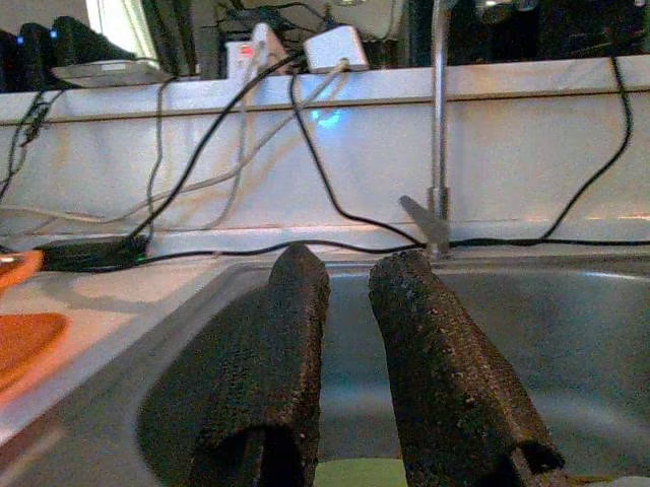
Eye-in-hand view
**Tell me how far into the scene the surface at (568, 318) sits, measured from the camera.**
0.459 m.

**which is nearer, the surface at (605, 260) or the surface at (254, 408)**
The surface at (254, 408).

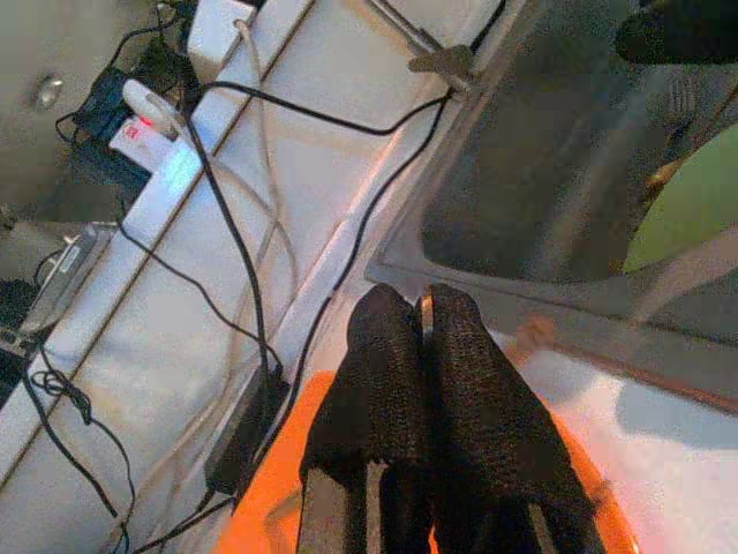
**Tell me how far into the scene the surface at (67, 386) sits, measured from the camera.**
0.439 m.

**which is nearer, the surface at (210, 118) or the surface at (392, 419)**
The surface at (392, 419).

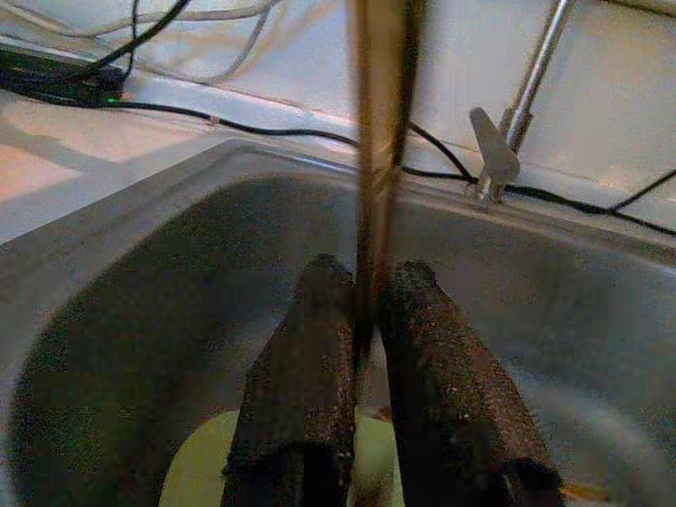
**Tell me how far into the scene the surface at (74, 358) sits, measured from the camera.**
0.160 m.

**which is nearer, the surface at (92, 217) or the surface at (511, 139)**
The surface at (92, 217).

